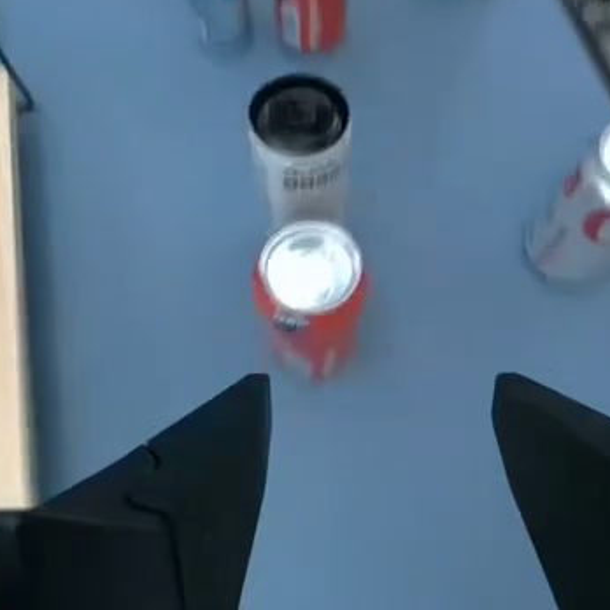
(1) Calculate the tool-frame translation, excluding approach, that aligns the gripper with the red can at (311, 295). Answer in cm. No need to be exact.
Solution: The gripper should go 2 centimeters left and 4 centimeters down.
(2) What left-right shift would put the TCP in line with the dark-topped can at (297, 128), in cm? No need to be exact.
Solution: Approximately 3 centimeters left.
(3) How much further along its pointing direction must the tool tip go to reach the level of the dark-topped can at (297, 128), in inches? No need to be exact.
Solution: 8 inches along the approach axis.
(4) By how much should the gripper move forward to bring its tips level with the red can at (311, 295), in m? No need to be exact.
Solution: Approx. 0.18 meters.
